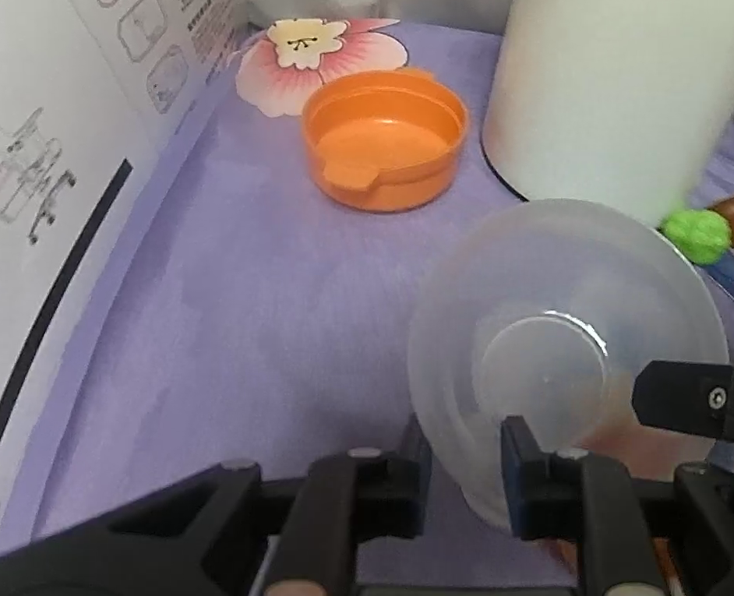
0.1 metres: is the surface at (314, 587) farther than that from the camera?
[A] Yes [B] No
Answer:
B
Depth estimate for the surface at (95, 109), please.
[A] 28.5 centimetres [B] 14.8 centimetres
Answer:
A
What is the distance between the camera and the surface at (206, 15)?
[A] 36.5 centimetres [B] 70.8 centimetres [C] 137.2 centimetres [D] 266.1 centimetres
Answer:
A
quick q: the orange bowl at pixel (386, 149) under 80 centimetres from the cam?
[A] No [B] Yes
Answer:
B
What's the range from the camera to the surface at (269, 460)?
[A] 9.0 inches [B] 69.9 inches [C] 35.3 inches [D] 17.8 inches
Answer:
A
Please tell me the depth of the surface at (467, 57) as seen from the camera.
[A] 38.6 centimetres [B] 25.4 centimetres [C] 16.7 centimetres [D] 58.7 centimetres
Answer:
A
